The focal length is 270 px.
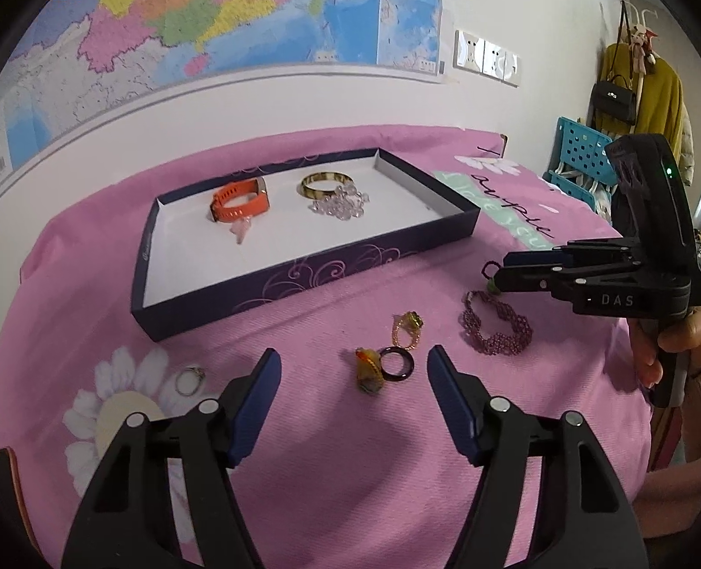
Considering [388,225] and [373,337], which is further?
[388,225]

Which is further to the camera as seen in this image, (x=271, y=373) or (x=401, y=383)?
(x=401, y=383)

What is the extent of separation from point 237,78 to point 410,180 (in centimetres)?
27.9

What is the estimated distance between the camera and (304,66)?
0.990 feet

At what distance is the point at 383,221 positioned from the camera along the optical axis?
10.28 inches

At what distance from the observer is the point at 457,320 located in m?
0.178

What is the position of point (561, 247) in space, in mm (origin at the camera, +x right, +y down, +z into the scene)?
(172, -30, 174)

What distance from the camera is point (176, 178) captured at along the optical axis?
30.3cm

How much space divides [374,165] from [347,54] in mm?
195

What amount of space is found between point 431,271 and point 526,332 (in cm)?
9.0

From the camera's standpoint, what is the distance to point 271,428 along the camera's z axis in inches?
4.84

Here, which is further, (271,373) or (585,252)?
(585,252)

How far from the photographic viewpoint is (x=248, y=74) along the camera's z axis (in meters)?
0.276

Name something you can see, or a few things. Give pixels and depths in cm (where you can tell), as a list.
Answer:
- dark ring [396,363]
- map [218,38]
- orange band [238,202]
- dark blue tray [307,278]: 18.5 cm
- amber ring [370,372]
- gold bangle [323,183]

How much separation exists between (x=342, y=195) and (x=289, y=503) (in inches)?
9.91

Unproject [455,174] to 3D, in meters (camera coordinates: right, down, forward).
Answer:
(0.149, -0.156, 0.344)

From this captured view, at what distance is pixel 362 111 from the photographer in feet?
1.282

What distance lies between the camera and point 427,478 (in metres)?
0.105
